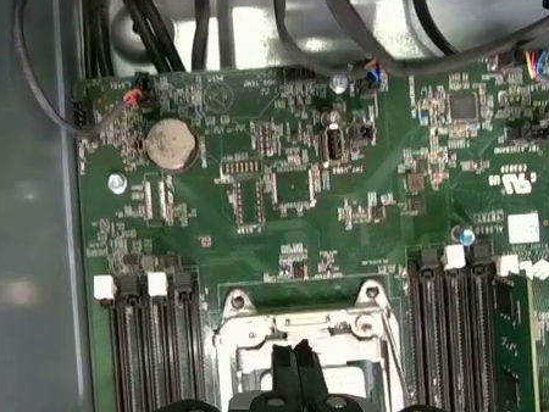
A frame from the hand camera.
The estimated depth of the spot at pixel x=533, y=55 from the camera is 7 inches.
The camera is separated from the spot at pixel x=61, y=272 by 7 inches.
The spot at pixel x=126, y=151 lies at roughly 8 inches from the camera.
